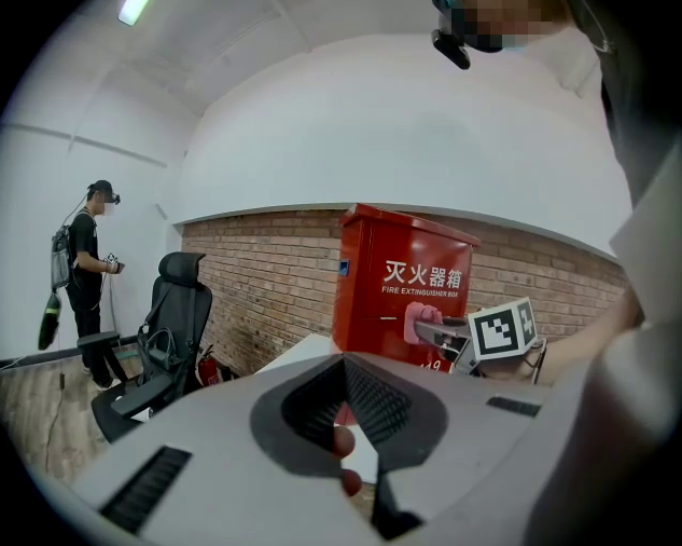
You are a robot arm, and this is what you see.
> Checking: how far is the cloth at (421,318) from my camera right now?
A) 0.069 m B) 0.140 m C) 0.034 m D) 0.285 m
D
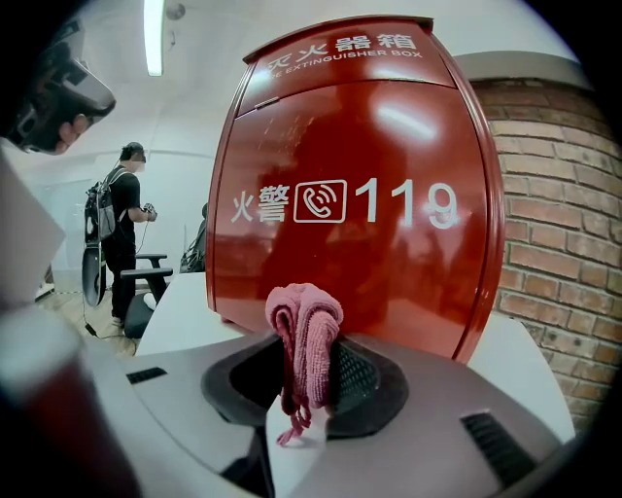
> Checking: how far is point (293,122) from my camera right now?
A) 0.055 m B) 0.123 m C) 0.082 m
B
